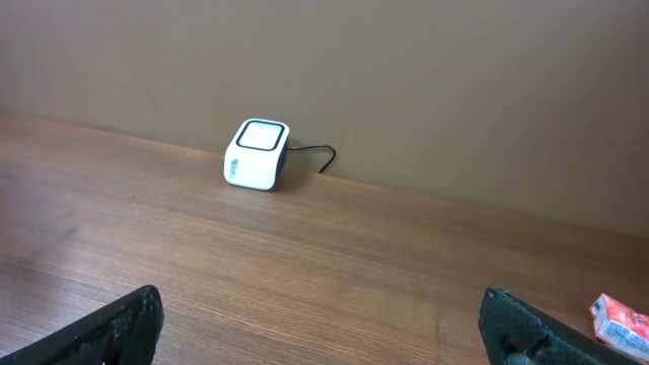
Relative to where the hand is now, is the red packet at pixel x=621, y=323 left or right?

I'm going with right.

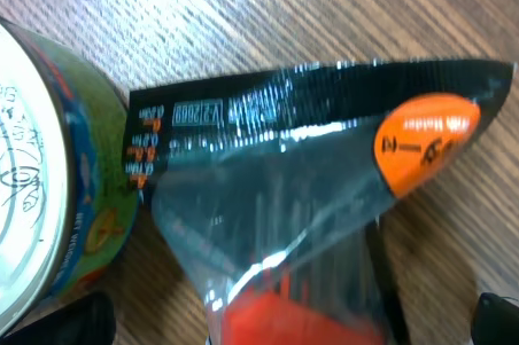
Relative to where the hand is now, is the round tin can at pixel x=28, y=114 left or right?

I'm going with left.

